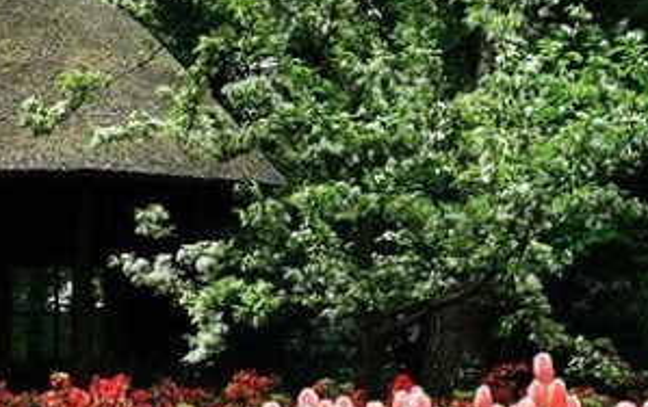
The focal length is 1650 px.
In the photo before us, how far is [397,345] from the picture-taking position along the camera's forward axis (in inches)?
653

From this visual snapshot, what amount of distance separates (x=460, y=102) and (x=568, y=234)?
433cm

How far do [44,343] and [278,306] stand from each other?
6.67 meters

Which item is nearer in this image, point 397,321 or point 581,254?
point 397,321

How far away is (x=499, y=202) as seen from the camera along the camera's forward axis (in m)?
8.51

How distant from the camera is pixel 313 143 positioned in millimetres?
8849

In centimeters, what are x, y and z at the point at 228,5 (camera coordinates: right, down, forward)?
(-54, -112, 936)

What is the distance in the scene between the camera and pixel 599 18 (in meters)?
16.0

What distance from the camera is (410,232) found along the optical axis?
29.3 feet

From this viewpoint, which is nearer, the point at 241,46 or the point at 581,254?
the point at 241,46

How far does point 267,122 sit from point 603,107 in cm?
180

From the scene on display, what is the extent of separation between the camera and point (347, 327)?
15.5 meters

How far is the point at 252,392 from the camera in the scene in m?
9.09

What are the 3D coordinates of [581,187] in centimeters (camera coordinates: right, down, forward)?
(136, -8, 883)

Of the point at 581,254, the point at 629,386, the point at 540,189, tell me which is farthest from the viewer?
the point at 581,254

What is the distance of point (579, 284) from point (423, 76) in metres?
7.42

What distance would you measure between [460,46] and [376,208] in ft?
25.0

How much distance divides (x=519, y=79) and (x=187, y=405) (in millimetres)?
2441

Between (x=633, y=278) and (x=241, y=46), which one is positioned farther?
(x=633, y=278)

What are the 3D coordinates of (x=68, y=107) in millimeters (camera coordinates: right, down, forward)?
(-1482, -560, 9561)

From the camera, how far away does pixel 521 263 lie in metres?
8.72

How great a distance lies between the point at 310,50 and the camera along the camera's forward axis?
10.0 metres

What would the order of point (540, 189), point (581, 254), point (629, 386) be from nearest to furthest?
point (540, 189) < point (629, 386) < point (581, 254)
